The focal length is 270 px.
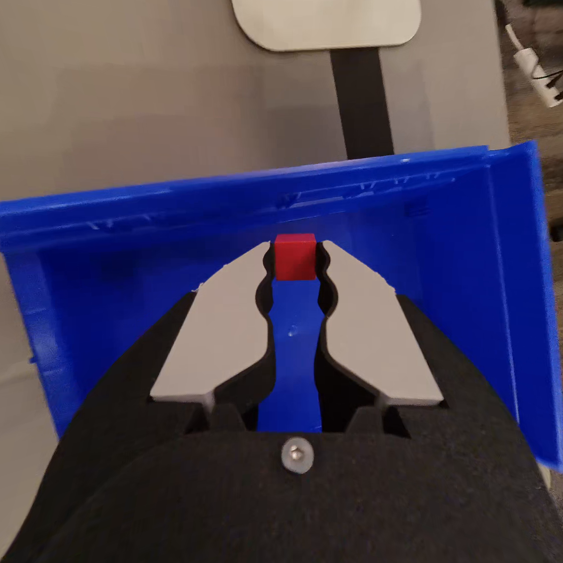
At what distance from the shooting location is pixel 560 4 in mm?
1088

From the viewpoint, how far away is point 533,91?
1101 mm

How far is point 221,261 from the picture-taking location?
216 mm

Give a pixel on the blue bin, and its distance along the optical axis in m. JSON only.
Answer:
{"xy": [511, 294], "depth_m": 0.177}

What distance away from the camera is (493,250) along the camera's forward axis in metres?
0.181

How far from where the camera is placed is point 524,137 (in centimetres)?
111.7

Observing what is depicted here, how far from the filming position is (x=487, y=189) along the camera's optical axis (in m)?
0.173

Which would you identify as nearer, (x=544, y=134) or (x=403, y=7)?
(x=403, y=7)

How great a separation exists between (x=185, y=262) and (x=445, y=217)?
0.687 feet

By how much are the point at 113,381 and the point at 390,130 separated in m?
0.271

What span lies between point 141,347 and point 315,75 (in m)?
0.245

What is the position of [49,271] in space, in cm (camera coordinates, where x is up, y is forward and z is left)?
(0.6, 15.5, 12.6)

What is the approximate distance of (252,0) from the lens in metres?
0.197

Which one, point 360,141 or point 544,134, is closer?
point 360,141

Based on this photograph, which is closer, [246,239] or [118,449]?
[118,449]

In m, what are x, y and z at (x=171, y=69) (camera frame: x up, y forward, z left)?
(0.156, 0.195, 0.080)

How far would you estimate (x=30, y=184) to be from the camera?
0.186 m

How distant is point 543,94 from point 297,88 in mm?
1506

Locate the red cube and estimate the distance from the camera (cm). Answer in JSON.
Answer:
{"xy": [294, 257], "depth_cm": 13.2}
